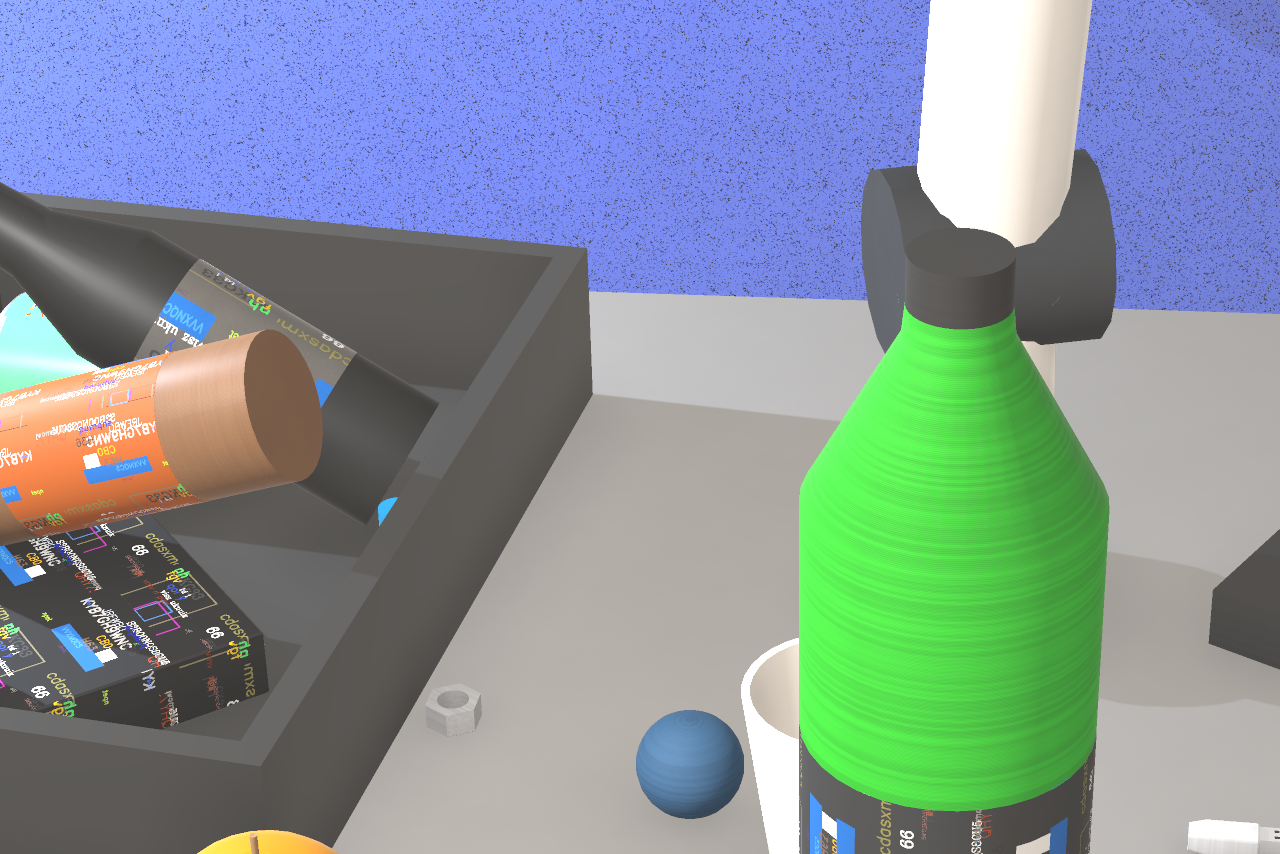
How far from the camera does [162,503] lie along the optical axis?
1.194 metres

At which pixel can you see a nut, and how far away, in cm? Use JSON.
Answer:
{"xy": [453, 710], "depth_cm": 117.4}

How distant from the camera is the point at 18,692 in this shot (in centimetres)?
115.5

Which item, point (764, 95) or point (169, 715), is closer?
point (169, 715)

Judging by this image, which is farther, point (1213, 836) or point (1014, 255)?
point (1213, 836)

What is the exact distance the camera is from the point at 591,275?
1852 millimetres

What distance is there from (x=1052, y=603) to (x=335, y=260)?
2.017ft

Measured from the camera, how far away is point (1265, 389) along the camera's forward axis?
4.577ft

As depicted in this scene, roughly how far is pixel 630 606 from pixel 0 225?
29.9 centimetres

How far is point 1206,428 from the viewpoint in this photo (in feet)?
4.482

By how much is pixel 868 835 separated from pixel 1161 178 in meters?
0.955

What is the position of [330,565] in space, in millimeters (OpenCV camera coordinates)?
(-129, 58, 1280)

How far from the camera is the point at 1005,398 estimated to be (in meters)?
0.836

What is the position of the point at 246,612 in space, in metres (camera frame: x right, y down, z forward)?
(-0.161, 0.076, 1.251)

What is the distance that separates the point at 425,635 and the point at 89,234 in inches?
8.55

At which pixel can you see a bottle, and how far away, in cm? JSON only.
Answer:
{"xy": [951, 588], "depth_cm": 83.7}

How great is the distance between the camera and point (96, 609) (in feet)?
3.948

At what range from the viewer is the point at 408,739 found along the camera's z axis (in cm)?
117.6

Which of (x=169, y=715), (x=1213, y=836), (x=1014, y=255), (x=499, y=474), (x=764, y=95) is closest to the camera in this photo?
(x=1014, y=255)
